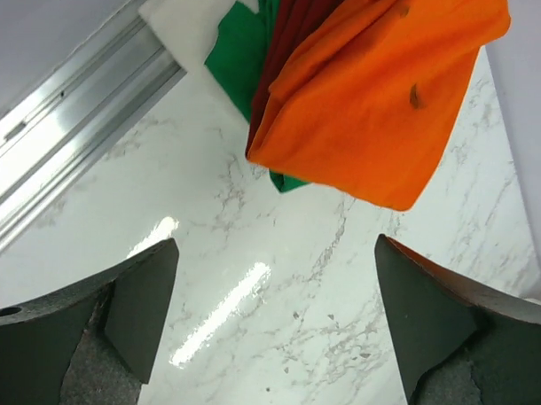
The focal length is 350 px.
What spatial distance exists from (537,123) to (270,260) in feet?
1.423

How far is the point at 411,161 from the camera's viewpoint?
0.961 ft

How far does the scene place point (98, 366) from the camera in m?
0.085

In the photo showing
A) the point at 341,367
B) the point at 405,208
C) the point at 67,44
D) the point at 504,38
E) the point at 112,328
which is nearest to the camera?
the point at 112,328

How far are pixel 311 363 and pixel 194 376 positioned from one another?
0.561 ft

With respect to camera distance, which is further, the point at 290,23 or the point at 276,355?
the point at 276,355

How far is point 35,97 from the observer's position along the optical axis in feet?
0.790

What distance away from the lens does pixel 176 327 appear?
0.353 m

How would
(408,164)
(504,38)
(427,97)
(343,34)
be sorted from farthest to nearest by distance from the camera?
1. (504,38)
2. (408,164)
3. (427,97)
4. (343,34)

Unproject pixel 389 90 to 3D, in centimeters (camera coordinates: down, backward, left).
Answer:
(-8.2, -25.4, -8.8)

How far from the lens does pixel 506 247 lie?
65.1 cm

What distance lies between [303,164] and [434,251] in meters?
0.383

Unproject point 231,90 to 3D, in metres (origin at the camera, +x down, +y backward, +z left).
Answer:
(-0.089, -0.276, 0.031)

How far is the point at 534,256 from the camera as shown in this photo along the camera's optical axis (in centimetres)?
72.8

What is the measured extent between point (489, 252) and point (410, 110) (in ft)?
1.595

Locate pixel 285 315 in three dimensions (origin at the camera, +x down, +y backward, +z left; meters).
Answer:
(0.137, -0.422, -0.018)

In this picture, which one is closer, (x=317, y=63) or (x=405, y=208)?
(x=317, y=63)

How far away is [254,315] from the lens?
0.399 metres

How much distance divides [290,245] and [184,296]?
12.6 centimetres

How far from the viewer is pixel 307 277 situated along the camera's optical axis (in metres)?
0.420

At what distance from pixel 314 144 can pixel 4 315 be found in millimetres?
198

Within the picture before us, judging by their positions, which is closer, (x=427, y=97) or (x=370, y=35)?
(x=370, y=35)

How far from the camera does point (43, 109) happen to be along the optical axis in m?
0.245
